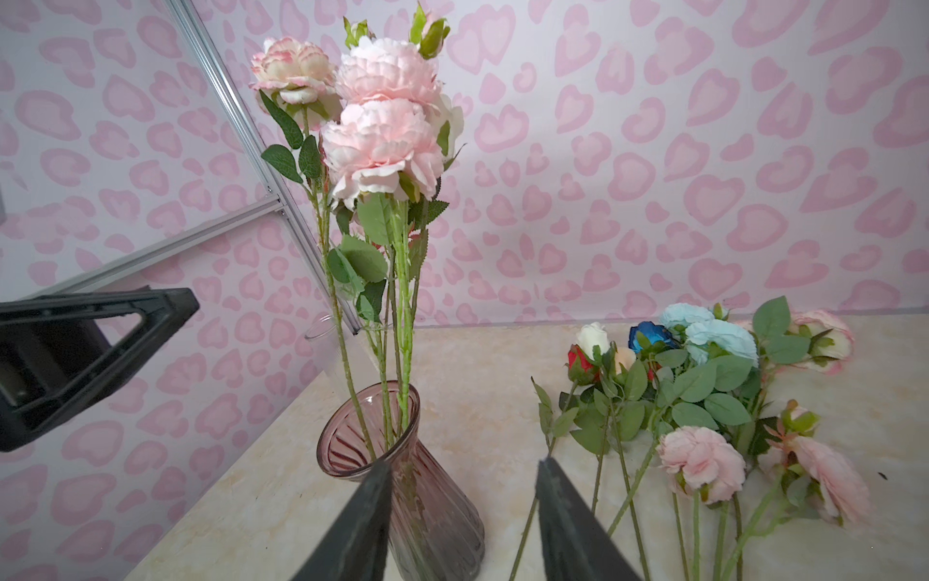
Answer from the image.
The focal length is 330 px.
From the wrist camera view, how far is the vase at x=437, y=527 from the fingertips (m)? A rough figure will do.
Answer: roughly 0.28 m
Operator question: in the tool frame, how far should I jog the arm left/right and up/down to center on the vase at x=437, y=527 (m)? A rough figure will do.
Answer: 0.02 m left, 0.25 m down
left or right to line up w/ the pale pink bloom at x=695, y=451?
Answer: right
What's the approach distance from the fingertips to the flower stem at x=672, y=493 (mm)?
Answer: roughly 153 mm
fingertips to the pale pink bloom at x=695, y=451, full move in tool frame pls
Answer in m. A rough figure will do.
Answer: 0.23 m right, 0.19 m down, 0.16 m forward
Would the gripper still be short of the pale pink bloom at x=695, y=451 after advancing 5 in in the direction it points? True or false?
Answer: true
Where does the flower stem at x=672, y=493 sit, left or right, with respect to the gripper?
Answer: right
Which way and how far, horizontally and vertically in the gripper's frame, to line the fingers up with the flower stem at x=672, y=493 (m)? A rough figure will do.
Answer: 0.23 m right, 0.24 m down
